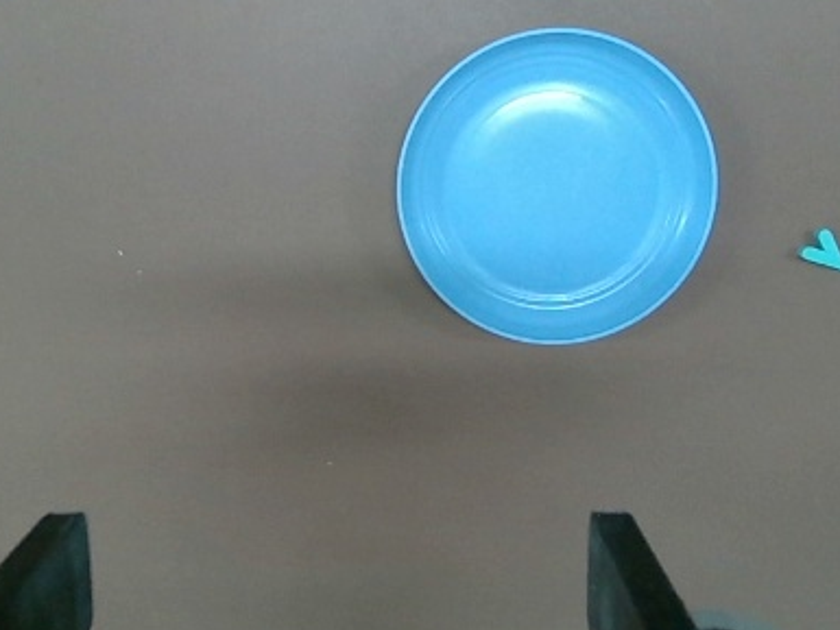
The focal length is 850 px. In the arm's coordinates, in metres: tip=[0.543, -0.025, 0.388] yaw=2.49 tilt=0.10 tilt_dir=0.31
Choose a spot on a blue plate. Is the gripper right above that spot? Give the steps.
Blue plate: at (559, 164)
Spot straight below the gripper: (414, 208)
Offset right in the picture ≈ 0.092 m
Offset up in the picture ≈ 0.024 m
Picture right, in the arm's axes = (cos(yaw), sin(yaw)) = (cos(2.49), sin(2.49)) = (-0.795, 0.606)
Picture up, in the arm's axes = (-sin(yaw), cos(yaw)) = (-0.606, -0.795)
Move = offset right * picture right + offset up * picture up = 0.092 * (-0.795, 0.606) + 0.024 * (-0.606, -0.795) = (-0.088, 0.037) m
Target = tip + move = (0.543, -0.025) + (-0.088, 0.037) = (0.455, 0.012) m
Distance to move = sqrt((-0.088)^2 + 0.037^2) = 0.095 m
Lined up (within 0.02 m)? 0.095 >= 0.02, so no
